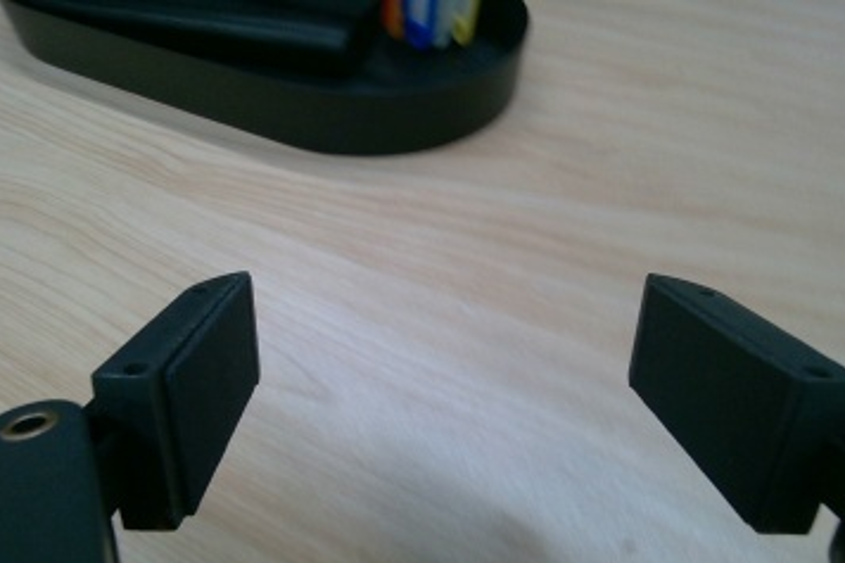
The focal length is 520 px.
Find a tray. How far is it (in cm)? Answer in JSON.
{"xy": [376, 112], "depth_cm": 20.2}
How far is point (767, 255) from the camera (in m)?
0.190
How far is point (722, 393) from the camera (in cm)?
7.6
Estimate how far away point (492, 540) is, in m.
0.124
